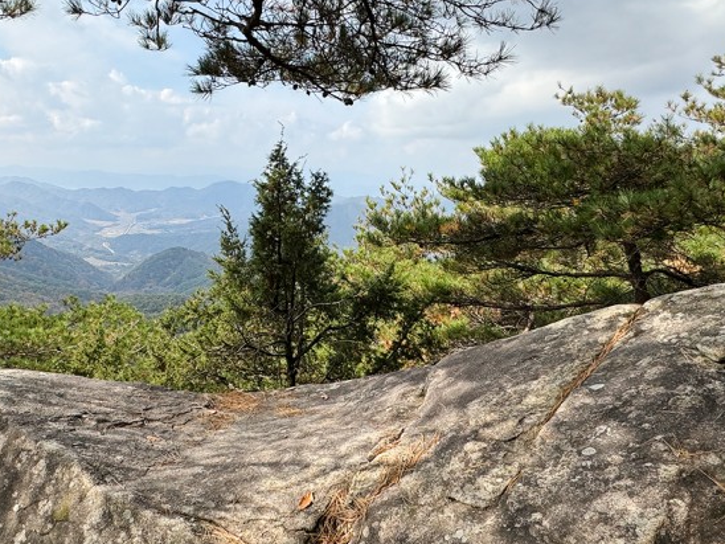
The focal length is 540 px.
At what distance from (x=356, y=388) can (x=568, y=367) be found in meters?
1.73

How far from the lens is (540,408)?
2.78 meters

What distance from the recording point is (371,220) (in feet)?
29.5

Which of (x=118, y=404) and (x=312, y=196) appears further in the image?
(x=312, y=196)

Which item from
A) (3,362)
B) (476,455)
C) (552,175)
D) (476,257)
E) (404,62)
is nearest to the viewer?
(476,455)

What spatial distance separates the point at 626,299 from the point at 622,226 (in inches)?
88.7

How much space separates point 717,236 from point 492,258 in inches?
111

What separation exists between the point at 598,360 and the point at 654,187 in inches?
196

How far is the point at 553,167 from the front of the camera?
23.0 ft

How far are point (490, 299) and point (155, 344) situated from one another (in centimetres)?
733

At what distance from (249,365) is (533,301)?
4.72m

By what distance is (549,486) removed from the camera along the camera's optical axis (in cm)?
231

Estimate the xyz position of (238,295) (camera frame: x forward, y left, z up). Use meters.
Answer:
(8.08, 1.90, -0.34)

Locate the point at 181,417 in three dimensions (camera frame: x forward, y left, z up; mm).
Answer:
(3938, 1337, -1056)

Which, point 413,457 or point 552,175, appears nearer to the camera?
point 413,457

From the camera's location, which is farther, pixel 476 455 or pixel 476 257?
pixel 476 257

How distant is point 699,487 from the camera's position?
2.10 m

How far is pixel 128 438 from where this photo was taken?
327 centimetres

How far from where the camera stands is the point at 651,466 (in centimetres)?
223

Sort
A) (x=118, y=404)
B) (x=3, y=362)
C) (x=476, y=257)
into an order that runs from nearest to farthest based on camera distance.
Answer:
1. (x=118, y=404)
2. (x=476, y=257)
3. (x=3, y=362)

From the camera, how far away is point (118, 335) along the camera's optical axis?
12.8 metres

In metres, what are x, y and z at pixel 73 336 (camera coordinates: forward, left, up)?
(11.97, 6.61, -1.44)

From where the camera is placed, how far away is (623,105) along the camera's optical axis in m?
16.6
